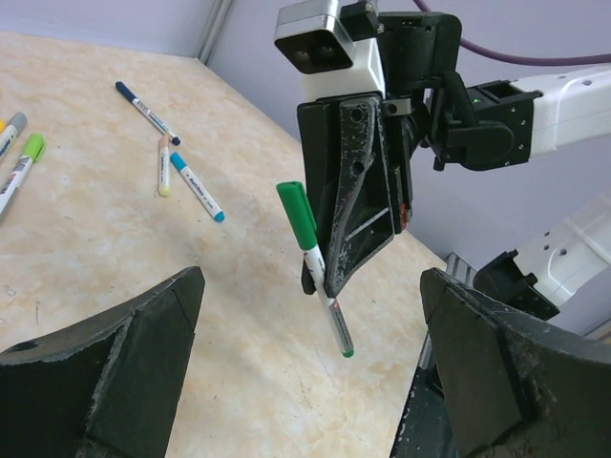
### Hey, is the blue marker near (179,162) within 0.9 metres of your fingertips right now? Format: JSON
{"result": true}

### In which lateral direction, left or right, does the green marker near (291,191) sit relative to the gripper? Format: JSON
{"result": "left"}

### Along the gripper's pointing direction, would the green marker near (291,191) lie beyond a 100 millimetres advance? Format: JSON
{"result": false}

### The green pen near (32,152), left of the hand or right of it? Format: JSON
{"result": "left"}

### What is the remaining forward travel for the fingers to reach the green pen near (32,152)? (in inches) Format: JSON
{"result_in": 8.1}

